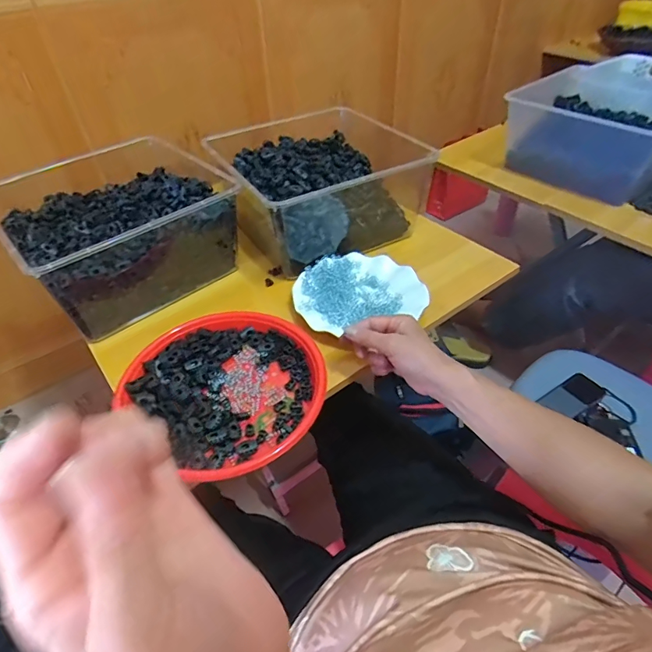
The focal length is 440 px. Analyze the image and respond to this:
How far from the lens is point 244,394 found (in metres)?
0.53

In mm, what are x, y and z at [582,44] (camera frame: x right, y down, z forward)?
(889, -973, 1521)

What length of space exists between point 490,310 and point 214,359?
0.78m

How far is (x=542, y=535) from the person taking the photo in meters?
0.45

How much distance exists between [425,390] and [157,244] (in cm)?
41.0

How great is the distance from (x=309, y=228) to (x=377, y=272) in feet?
0.45

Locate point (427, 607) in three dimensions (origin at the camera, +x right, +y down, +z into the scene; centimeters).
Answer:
(7.7, 21.2, 33.1)

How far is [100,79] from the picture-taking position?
3.070 feet

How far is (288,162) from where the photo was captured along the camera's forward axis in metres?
0.73

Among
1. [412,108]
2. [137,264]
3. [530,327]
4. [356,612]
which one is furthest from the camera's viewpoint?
[412,108]

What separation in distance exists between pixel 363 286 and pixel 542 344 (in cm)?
63.6

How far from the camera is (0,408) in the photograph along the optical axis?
115.9 centimetres

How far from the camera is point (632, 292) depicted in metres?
0.81

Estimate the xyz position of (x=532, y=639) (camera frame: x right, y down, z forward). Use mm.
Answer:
(133, 202, 283)

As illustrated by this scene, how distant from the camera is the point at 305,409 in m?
0.50

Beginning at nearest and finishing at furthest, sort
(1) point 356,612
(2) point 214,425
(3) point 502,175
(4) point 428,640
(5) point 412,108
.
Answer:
(4) point 428,640
(1) point 356,612
(2) point 214,425
(3) point 502,175
(5) point 412,108

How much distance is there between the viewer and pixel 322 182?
28.09 inches

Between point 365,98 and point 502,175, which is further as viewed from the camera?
point 365,98

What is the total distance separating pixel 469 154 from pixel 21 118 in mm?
908

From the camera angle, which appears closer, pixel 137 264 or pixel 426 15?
pixel 137 264

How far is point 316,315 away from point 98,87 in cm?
76.2

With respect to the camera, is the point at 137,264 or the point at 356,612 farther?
the point at 137,264

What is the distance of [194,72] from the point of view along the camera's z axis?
1.01 meters
